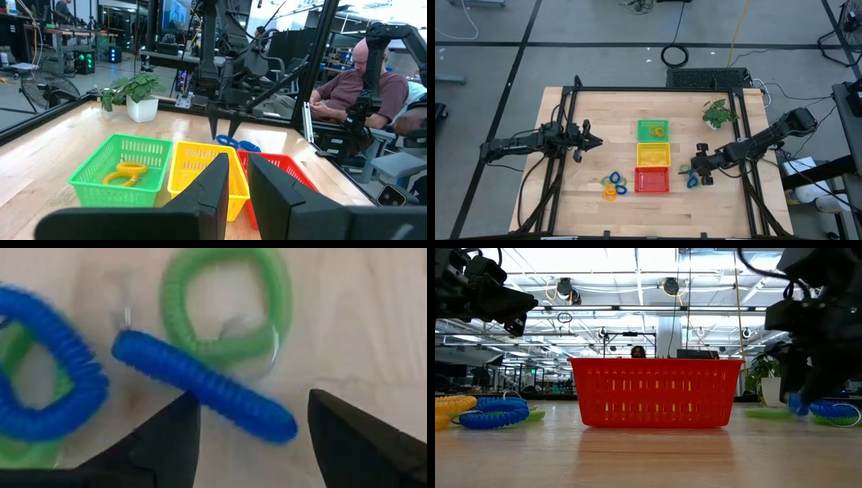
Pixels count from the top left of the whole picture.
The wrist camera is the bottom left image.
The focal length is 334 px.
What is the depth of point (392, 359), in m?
0.129
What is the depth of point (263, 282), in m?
0.129
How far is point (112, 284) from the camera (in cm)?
12.4
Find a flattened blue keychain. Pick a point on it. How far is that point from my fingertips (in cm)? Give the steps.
Where the fingertips would meet: pixel (254, 403), depth ≈ 10.9 cm
Flattened blue keychain: pixel (202, 388), depth ≈ 10.4 cm
Ahead = object depth - fingertip depth = 10.4 - 10.9 = -0.5 cm
Right of the fingertips ≈ -1.6 cm
Down from the fingertips ≈ -0.6 cm
Distance = √(ahead² + right² + down²) = √((-0.5)² + (-1.6)² + (-0.6)²) = 1.8 cm
